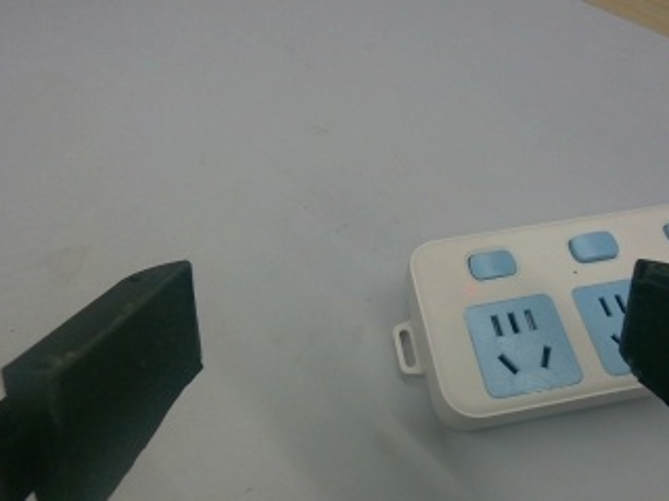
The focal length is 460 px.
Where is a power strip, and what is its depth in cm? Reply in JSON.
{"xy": [506, 337], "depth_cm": 16.2}
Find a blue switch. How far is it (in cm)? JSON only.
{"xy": [492, 266], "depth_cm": 17.7}
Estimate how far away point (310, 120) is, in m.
0.26
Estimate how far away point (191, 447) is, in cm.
17.1
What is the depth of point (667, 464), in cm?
16.7
